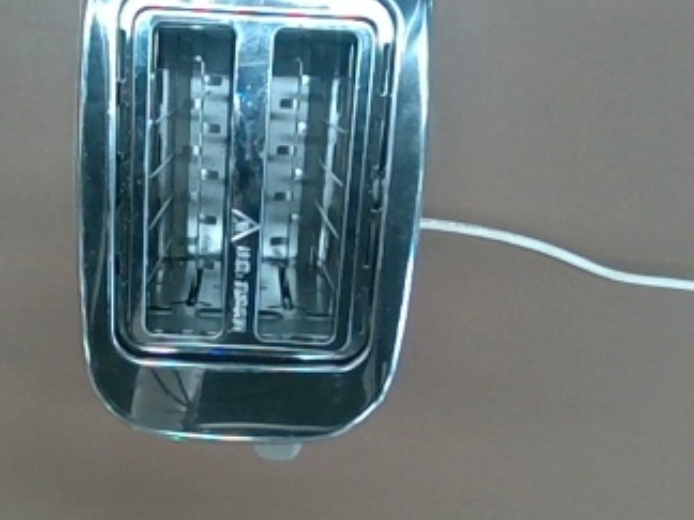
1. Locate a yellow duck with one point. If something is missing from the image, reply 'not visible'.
not visible
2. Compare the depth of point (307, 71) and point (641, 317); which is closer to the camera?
Point (307, 71)
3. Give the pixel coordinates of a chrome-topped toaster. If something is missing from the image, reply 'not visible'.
(251, 251)
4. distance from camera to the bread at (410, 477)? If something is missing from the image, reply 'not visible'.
not visible
